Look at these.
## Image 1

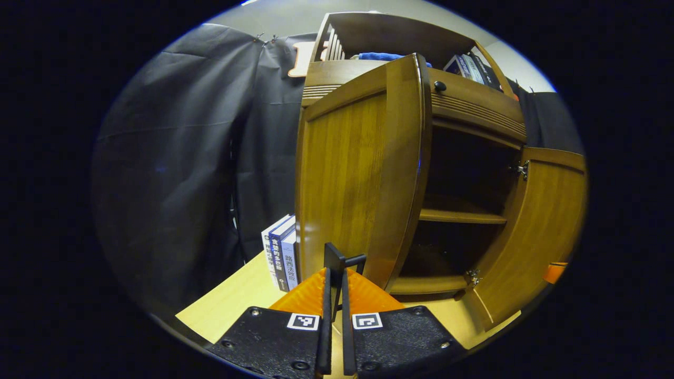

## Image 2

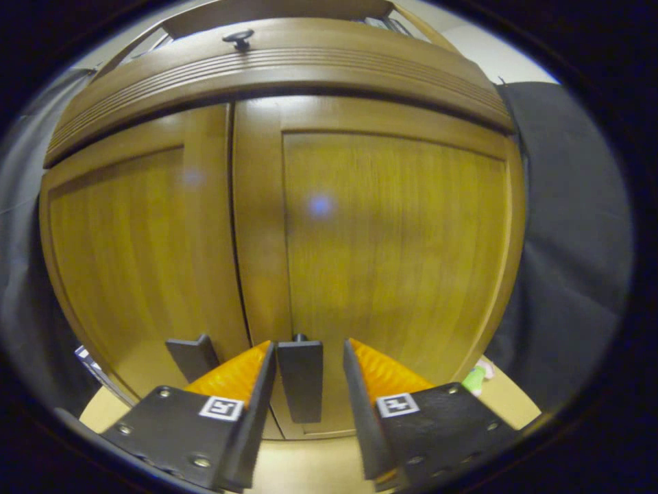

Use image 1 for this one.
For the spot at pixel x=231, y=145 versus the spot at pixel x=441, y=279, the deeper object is the spot at pixel x=231, y=145.
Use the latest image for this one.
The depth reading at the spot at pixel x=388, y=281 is 0.14 m.
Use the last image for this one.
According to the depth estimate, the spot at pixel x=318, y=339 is 0.15 m from the camera.
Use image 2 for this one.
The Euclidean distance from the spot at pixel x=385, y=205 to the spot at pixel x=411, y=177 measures 0.03 m.
